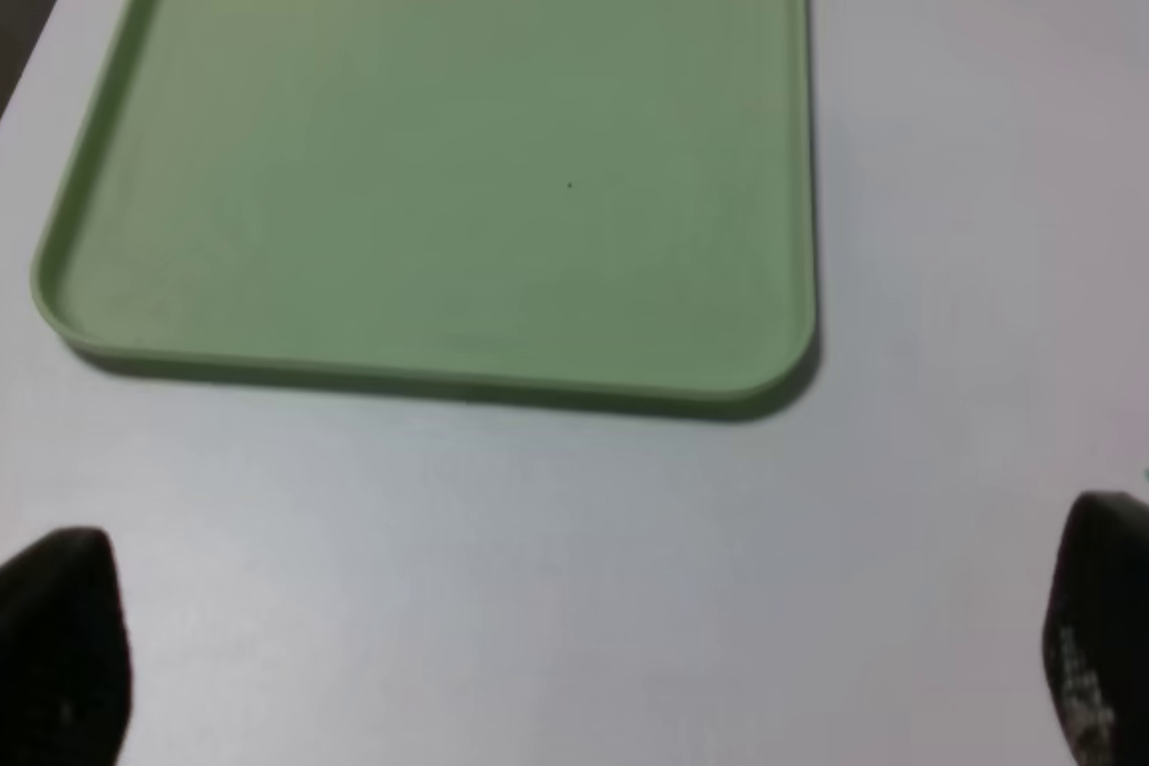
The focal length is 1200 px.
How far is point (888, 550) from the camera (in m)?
0.366
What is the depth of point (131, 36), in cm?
47.4
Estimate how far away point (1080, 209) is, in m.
0.434
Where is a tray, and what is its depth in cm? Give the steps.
Location: (451, 82)
Endpoints: (88, 117), (810, 117)
Size in pixels = 810 − 88 = 722 px
Real size ≈ 26.8 cm
Depth = focal length × real size / size in pixels = 1200 × 26.8 / 722 = 44.5 cm
